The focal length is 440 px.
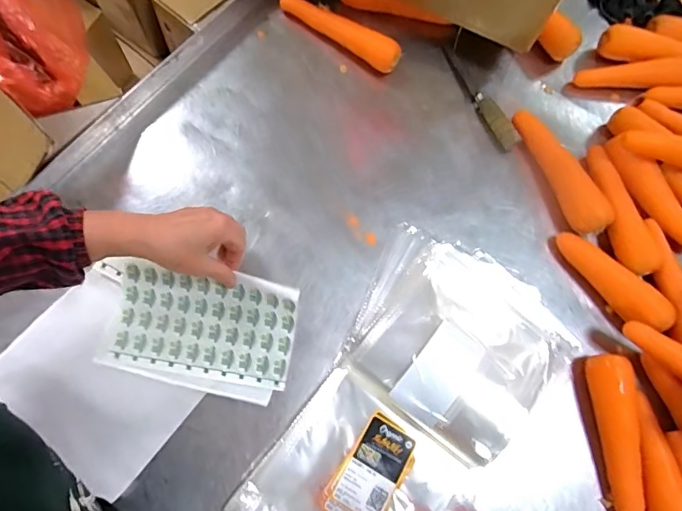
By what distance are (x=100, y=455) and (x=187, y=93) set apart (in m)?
0.47

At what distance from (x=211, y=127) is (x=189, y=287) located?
237mm

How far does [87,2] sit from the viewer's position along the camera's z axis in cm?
81.2

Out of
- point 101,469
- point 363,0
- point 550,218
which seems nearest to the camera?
point 101,469

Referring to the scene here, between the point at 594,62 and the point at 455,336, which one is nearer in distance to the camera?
the point at 455,336

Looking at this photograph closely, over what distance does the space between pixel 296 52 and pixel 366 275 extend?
357mm

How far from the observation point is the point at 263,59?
2.153 feet

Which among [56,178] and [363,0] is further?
[363,0]

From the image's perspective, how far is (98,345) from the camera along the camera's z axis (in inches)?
20.32

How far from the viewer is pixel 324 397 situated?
51.2 centimetres

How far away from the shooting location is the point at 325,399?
511 millimetres

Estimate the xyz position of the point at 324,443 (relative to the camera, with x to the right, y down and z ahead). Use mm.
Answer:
(-18, 210, 494)

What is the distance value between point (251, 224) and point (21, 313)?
290 mm

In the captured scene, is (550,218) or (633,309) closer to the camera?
(633,309)

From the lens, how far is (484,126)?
65.3cm

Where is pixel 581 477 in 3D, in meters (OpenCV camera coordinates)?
(0.287, 0.265, 0.526)

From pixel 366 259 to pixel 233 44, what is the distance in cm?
38.5

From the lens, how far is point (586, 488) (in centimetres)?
52.3

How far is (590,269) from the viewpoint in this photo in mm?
587

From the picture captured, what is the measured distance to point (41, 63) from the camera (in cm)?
59.4

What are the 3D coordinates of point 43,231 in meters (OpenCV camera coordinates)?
(-0.247, -0.020, 0.366)

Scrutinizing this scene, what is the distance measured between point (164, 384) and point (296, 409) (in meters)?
0.16

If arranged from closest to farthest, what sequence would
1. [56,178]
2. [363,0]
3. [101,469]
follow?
[101,469] → [56,178] → [363,0]
